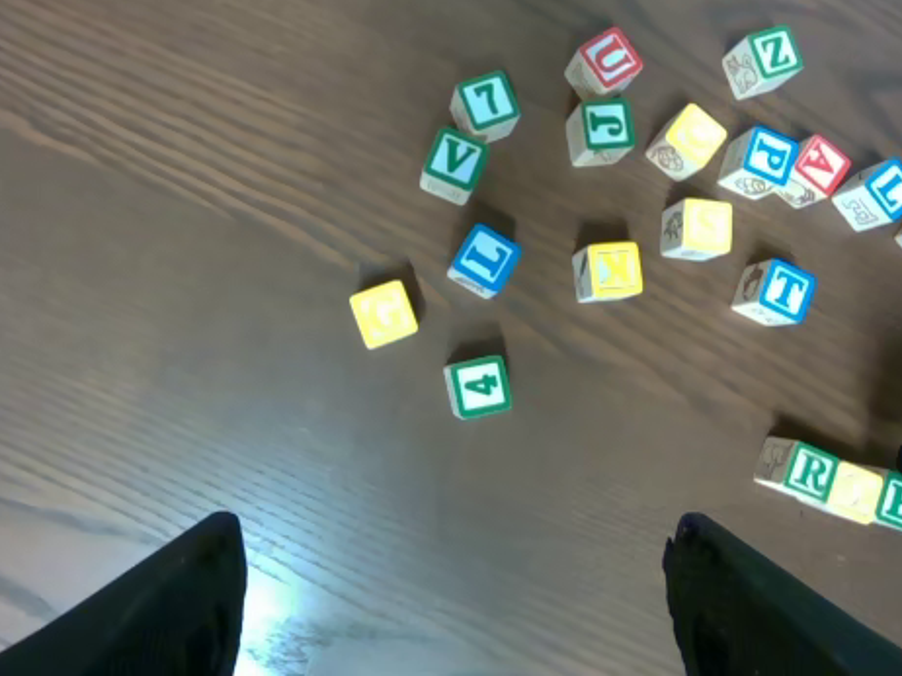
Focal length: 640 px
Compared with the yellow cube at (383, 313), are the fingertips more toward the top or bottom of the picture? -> bottom
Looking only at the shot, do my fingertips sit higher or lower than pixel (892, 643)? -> higher
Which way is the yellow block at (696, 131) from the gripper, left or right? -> right
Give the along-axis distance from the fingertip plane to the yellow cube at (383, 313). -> 24.4 cm
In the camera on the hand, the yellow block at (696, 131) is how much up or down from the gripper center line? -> up 1.0 cm
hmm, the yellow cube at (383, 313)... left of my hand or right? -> left
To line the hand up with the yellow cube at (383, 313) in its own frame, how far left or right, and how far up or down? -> left 3.7 cm, then down 7.5 cm
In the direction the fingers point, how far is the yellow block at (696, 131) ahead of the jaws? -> 31.9 cm
